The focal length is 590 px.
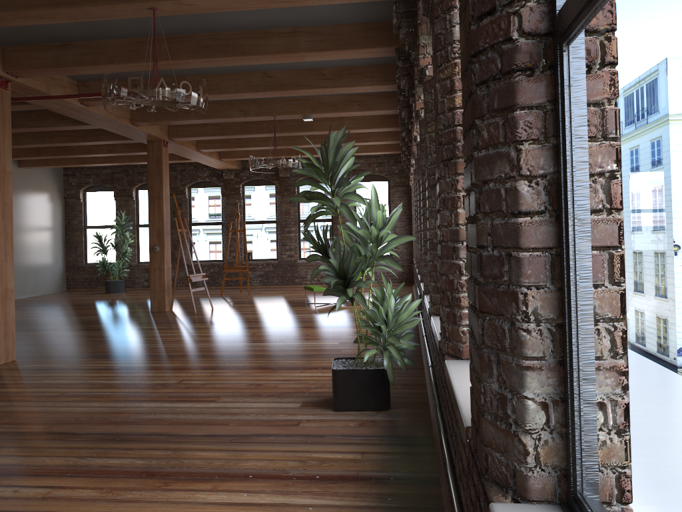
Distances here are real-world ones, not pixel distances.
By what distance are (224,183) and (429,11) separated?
1267cm

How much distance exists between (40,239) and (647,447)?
53.0 ft

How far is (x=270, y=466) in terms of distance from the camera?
3301 millimetres

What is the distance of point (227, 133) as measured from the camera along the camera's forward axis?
34.5 feet

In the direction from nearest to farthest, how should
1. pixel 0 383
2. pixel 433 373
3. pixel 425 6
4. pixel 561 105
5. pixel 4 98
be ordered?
pixel 561 105 → pixel 425 6 → pixel 433 373 → pixel 0 383 → pixel 4 98

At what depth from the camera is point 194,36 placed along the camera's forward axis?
605 centimetres

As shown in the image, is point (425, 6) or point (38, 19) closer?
point (425, 6)

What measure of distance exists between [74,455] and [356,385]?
1878 mm

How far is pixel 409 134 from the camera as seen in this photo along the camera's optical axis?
28.6ft

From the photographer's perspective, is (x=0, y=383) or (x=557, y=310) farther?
(x=0, y=383)

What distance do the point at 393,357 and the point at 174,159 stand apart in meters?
10.6

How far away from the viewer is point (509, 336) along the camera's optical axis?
1313 millimetres

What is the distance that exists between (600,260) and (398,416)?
3.35 meters

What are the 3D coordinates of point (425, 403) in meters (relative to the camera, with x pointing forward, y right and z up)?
(4.46, 0.64, -1.32)

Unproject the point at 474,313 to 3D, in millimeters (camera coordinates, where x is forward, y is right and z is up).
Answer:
(1525, 345, -219)

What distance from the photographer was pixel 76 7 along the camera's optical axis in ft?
15.2

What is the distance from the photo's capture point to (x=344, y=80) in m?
7.35

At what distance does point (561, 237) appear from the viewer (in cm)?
124

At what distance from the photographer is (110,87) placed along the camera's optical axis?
4.37 meters

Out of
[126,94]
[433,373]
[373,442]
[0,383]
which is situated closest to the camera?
[373,442]

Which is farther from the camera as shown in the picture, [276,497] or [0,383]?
[0,383]

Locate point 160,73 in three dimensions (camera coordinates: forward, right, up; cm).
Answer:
(433, -133, 114)

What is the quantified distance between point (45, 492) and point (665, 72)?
3365 mm
